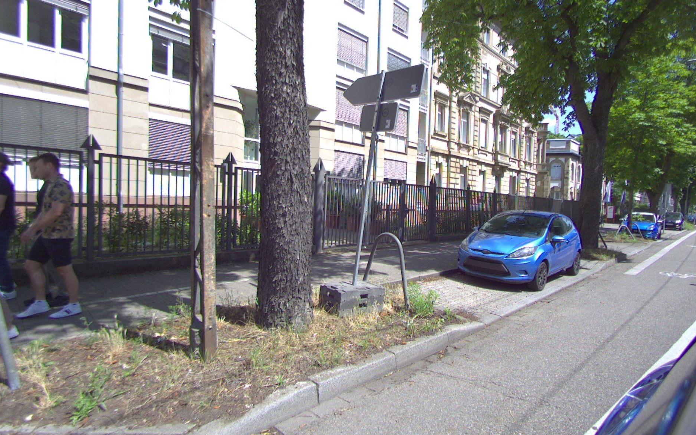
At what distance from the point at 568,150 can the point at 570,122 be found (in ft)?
125

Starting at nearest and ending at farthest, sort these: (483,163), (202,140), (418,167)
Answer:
(202,140) < (418,167) < (483,163)

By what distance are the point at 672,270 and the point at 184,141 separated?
14892 mm

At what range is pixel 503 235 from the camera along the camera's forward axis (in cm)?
752

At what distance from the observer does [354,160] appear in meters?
18.7

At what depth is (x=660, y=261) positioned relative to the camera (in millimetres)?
11315

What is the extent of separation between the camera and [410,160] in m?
21.9

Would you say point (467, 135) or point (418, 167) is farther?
point (467, 135)

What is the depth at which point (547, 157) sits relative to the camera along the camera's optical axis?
45.3m

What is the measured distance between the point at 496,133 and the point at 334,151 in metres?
18.0

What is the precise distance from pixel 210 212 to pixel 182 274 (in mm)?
4082

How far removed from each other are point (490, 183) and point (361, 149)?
49.8 feet

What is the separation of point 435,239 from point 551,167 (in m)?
39.1

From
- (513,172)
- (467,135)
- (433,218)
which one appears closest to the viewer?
(433,218)

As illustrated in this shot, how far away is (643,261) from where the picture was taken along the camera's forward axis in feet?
36.8

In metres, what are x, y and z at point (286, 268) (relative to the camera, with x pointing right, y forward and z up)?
(-1.21, 7.23, -0.97)

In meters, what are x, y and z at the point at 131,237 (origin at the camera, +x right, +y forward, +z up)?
(-5.85, 9.84, -0.52)

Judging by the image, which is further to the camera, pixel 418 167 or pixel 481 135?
pixel 481 135

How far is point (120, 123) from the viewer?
36.6 ft

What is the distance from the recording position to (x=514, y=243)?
281 inches

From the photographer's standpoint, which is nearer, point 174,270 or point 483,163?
point 174,270

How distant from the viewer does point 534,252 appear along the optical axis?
7007 mm

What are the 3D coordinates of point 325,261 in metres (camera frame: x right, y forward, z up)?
(-0.52, 8.27, -0.94)
